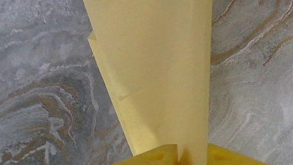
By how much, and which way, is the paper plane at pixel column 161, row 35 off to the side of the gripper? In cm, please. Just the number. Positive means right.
-1.2
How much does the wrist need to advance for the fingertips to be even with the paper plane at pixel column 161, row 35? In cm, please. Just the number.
4.2
